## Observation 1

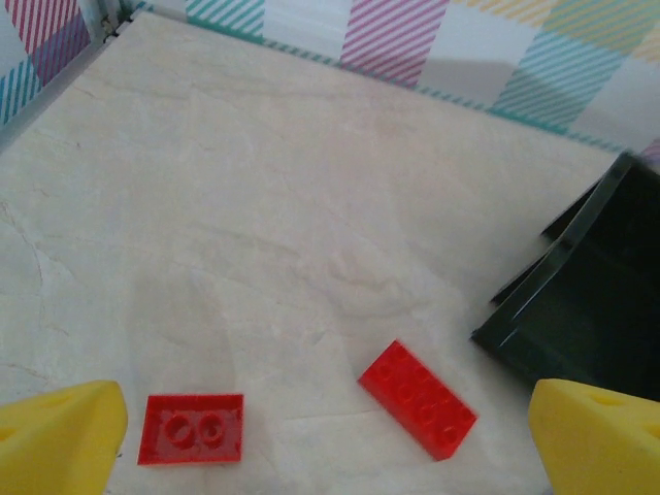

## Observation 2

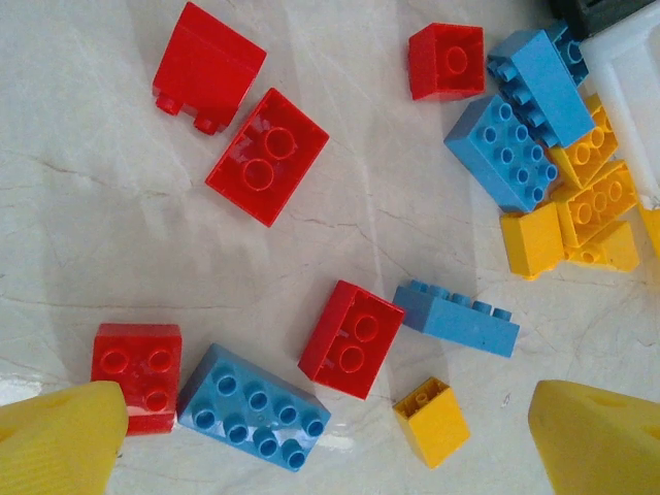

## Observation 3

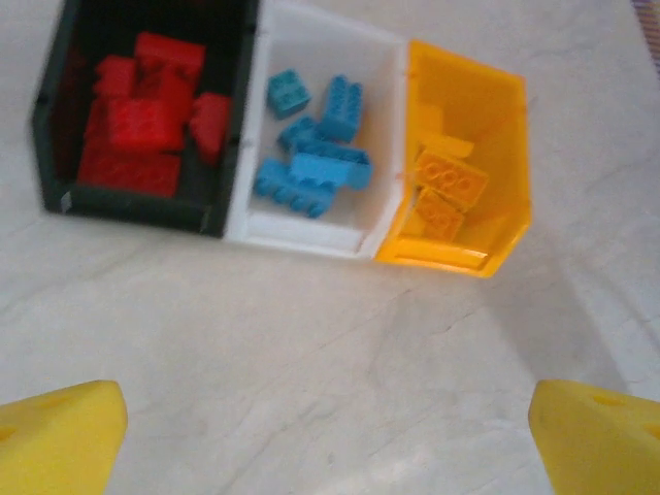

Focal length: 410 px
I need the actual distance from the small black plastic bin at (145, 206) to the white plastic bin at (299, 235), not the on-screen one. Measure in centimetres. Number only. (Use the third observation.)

11

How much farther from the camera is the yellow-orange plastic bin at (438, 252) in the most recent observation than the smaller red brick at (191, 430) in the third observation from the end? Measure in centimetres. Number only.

15

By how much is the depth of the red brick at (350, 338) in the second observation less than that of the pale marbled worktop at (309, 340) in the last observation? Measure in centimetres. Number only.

15

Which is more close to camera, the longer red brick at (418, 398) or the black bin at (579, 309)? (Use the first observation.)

longer red brick

